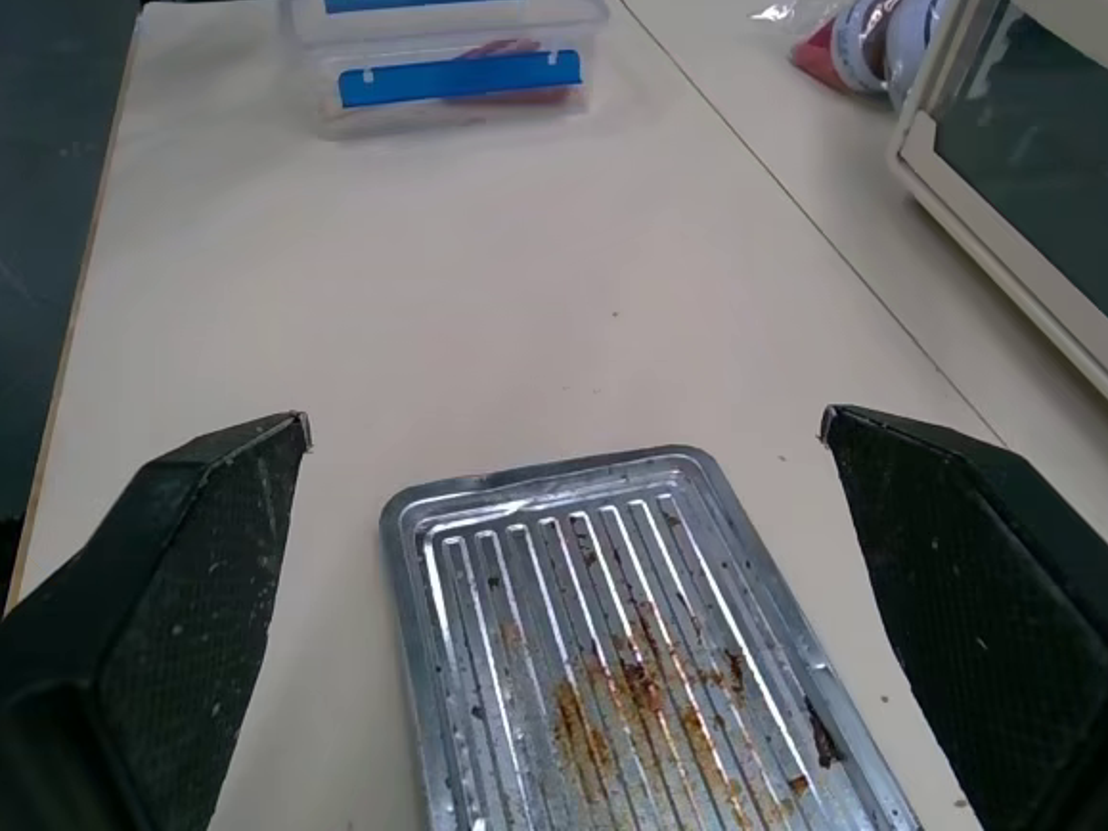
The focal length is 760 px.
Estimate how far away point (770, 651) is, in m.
0.257
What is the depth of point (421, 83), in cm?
45.7
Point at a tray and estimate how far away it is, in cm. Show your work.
Pixel: (511, 604)
Opposite edges: (414, 700), (813, 634)
Span in the image = sqrt((813 - 414)^2 + (700 - 634)^2) = 404 px
Actual span ≈ 13.6 cm
Distance = focal length * actual span / span in the image = 760 * 13.6 / 404 = 25.6 cm
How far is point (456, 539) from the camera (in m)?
0.278
